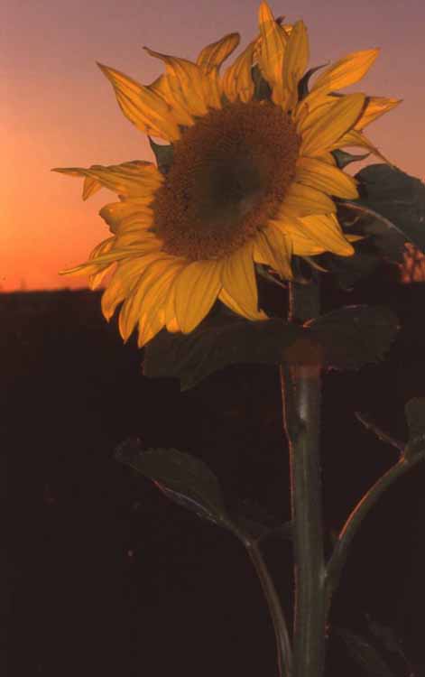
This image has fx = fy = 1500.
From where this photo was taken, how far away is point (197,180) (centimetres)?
107.2 centimetres
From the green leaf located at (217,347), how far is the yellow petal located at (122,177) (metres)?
0.183 metres
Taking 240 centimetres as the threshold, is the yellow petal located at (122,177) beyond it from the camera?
no
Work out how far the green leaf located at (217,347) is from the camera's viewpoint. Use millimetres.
984 millimetres
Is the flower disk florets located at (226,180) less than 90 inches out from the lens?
yes
